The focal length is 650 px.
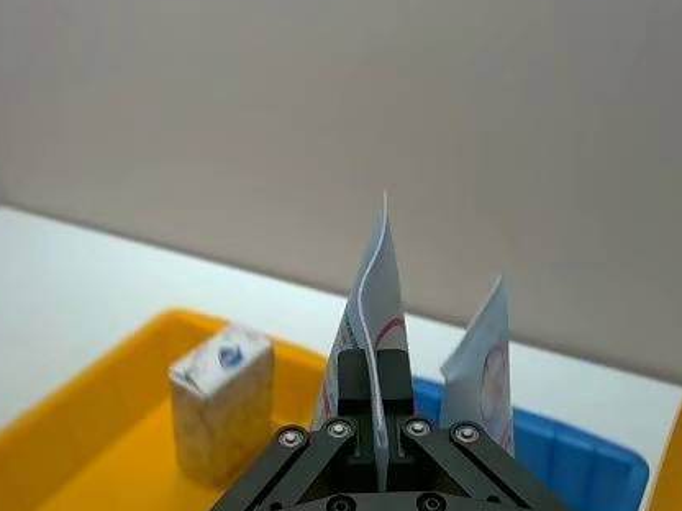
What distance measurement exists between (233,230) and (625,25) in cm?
40.4

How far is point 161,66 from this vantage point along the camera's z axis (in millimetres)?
600

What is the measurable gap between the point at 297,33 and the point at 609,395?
368 millimetres

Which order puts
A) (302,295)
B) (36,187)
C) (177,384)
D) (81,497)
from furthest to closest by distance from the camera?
(36,187)
(302,295)
(81,497)
(177,384)

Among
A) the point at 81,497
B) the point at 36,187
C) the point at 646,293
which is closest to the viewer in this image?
the point at 81,497

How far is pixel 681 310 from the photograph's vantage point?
1.512 ft

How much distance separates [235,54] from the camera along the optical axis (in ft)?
1.81

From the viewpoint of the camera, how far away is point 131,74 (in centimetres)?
62.3

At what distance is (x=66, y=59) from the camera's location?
65.9 cm

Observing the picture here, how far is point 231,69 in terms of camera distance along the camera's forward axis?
0.56m

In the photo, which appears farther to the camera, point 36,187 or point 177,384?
point 36,187

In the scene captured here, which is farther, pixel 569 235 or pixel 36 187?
pixel 36 187

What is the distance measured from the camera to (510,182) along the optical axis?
0.48m

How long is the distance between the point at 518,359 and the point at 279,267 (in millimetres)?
255

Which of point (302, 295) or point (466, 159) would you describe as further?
point (302, 295)

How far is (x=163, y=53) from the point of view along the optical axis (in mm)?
592

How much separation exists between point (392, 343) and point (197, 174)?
506mm

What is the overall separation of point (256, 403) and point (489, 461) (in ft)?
0.95

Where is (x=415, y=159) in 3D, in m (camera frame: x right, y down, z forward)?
(0.059, -0.076, 0.514)

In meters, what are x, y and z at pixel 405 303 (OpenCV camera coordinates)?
(0.059, 0.044, 0.588)

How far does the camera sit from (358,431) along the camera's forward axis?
0.15 metres

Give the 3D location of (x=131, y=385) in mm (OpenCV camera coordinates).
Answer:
(-151, 94, 462)

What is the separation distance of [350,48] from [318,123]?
0.07 meters
